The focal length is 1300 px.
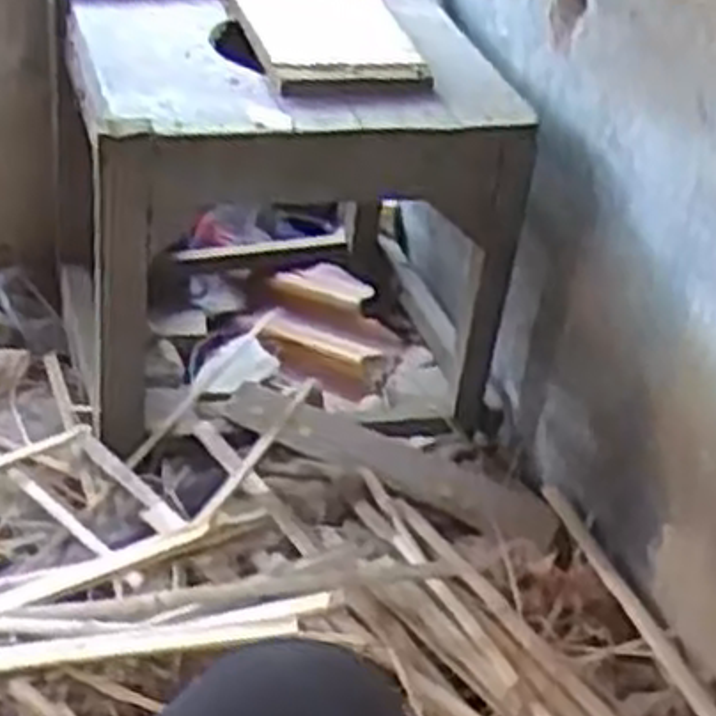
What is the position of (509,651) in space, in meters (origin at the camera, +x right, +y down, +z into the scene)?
(0.136, 0.263, 1.165)

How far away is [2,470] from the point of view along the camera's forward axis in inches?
51.68

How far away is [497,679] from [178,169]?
562 millimetres

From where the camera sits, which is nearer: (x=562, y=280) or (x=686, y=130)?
(x=686, y=130)

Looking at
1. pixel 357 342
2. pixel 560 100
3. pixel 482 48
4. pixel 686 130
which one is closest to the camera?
pixel 686 130

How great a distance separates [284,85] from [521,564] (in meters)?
0.529

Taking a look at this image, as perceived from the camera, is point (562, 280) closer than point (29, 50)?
Yes

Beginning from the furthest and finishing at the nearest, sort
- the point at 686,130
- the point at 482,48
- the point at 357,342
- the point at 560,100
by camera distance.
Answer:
the point at 357,342, the point at 482,48, the point at 560,100, the point at 686,130

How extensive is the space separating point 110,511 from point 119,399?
156 millimetres

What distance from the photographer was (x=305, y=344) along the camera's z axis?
1.631m

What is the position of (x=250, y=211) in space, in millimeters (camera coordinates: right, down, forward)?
(-142, -194, 1721)

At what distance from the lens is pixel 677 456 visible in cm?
125.1

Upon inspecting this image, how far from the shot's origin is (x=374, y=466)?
1400 mm

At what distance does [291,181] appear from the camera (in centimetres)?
126.7

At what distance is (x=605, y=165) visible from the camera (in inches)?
47.74

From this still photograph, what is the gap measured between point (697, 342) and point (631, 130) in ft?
0.674

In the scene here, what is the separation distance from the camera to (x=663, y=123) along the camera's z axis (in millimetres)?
1164

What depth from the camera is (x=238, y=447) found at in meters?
1.404

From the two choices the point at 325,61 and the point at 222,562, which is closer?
the point at 222,562

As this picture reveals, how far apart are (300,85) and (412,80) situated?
11.1 centimetres

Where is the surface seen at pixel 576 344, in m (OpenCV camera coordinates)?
(0.228, -0.014, 1.358)

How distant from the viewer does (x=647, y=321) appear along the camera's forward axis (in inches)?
48.68

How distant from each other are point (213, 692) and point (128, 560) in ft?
2.111
